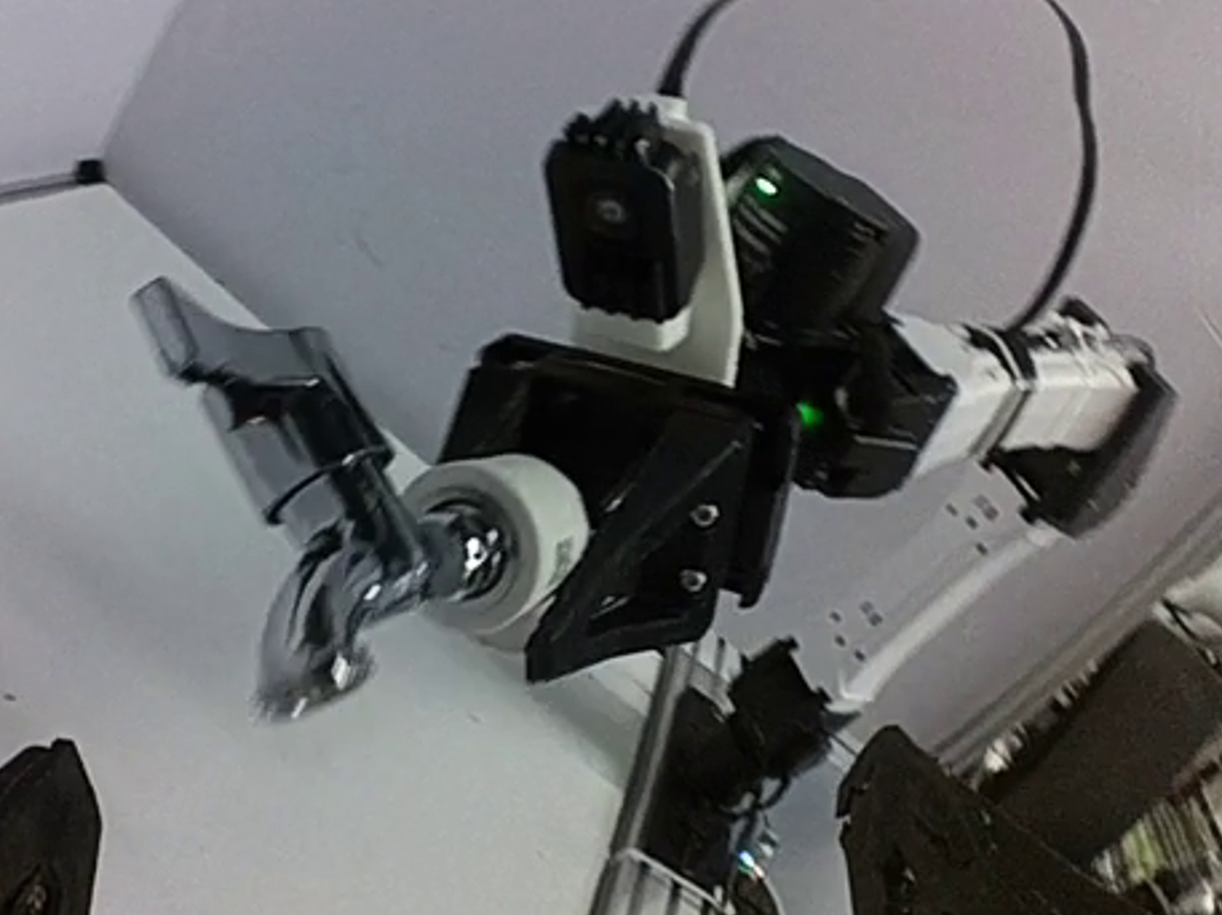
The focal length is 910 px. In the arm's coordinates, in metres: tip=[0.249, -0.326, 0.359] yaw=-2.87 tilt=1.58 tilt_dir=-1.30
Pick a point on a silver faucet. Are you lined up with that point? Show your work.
Silver faucet: pixel (308, 453)
Where the gripper would land if it went straight down: below the image
Error right in the image ≈ -0.027 m
Error up in the image ≈ 0.071 m
Image right, in the arm's axes = (cos(yaw), sin(yaw)) = (cos(-2.87), sin(-2.87)) = (-0.963, -0.268)
Image up, in the arm's axes = (-sin(yaw), cos(yaw)) = (0.268, -0.963)
Move = error right * image right + error up * image up = -0.027 * (-0.963, -0.268) + 0.071 * (0.268, -0.963) = (0.045, -0.061) m
New position = tip + move = (0.249, -0.326) + (0.045, -0.061) = (0.294, -0.387) m
Distance to move = sqrt(0.045^2 + (-0.061)^2) = 0.076 m
Lined up (within 0.02 m)? 0.076 >= 0.02, so no
